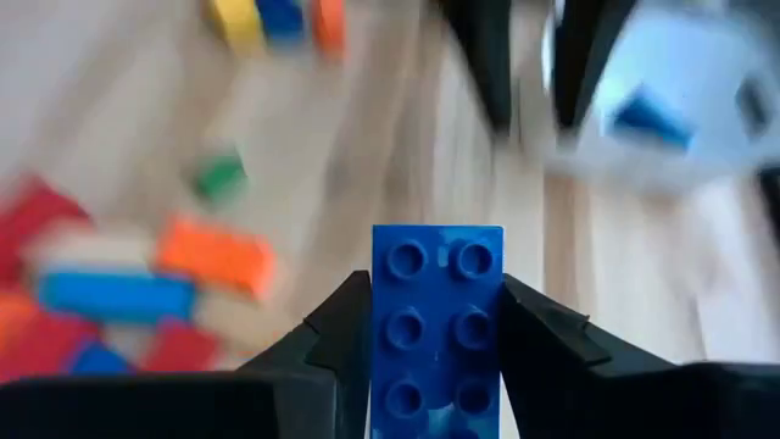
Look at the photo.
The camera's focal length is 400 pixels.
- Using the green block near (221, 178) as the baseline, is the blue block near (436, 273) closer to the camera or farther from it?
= closer
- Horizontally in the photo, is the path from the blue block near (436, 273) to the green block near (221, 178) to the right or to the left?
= left
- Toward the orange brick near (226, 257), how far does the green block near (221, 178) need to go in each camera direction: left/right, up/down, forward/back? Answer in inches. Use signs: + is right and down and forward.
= +0.5, +2.0, -0.8
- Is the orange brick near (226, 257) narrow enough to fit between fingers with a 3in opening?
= yes
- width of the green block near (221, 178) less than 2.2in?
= yes
